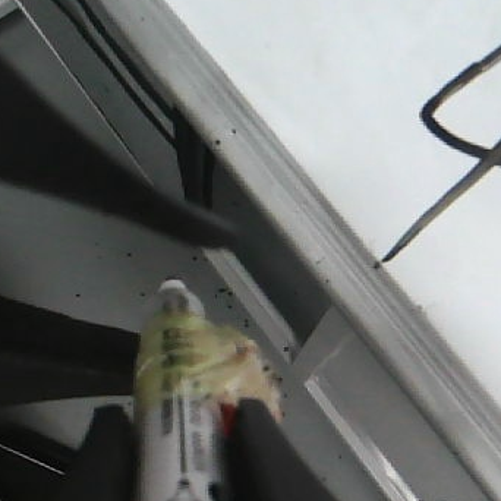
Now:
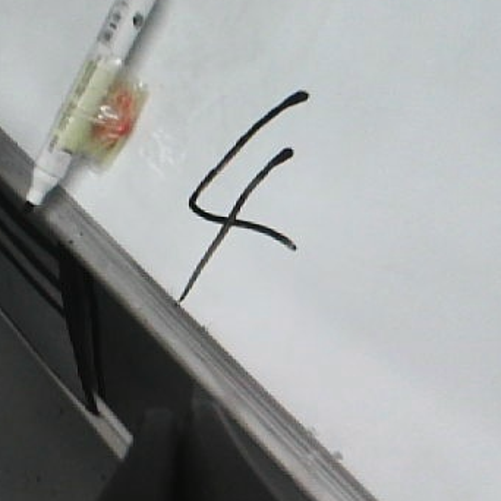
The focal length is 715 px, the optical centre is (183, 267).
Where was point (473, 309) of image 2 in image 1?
out of view
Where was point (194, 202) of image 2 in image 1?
[430, 113]
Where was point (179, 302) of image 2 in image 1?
[383, 263]
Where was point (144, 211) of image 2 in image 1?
[340, 112]
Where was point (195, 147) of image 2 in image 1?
[448, 17]
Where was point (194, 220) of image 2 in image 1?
[427, 142]
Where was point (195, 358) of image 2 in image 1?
[402, 351]
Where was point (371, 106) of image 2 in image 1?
out of view
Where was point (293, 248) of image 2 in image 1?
out of view
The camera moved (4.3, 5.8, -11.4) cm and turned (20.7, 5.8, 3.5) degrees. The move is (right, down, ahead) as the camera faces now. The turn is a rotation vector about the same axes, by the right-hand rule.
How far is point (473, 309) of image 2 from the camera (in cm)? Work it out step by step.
Match in image 1: out of view, so can't triangulate
Depth: about 26.0 cm
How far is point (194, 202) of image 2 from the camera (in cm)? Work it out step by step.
Match in image 1: (430, 113)
Lens distortion: small
Without the rotation = (430, 113) rotated by (-20.7, -5.8, -3.5) degrees = (346, 363)
Disparity in y = 363 - 202 = 161 px
Pixels from centre = 363 - 267 = 96 px
Depth = (focal length * move down - pixels from centre * move ahead) / disparity = (715 * 5.8 - 96 * (-11.4)) / 161 = (4147 - (-1094.4)) / 161 = 5241.4 / 161 = 32.6 cm
